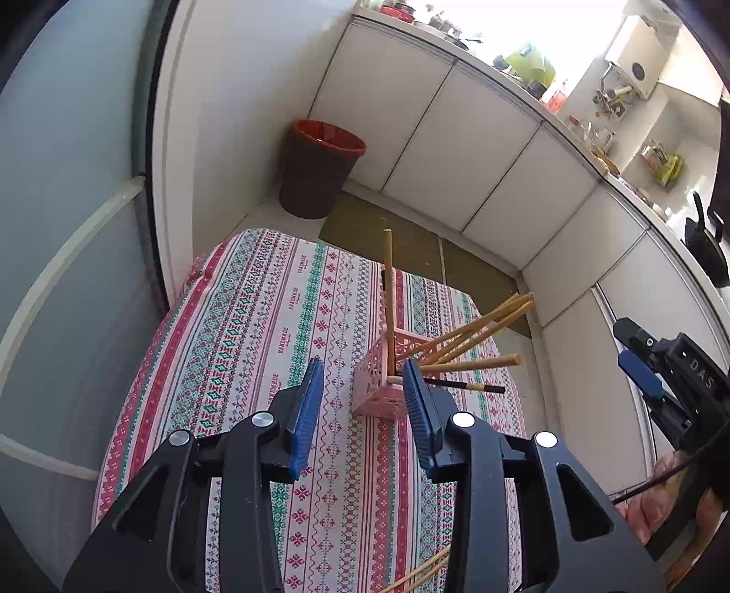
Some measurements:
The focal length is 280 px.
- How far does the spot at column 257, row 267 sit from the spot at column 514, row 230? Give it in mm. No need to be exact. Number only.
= 1151
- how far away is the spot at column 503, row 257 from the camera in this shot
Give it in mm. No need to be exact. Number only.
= 1263
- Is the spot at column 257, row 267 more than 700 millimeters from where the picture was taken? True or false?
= false
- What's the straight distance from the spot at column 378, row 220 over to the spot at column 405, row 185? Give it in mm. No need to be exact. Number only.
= 187
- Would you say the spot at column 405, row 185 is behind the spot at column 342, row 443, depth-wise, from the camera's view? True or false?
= true
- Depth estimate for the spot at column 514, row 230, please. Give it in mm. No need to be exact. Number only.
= 1141
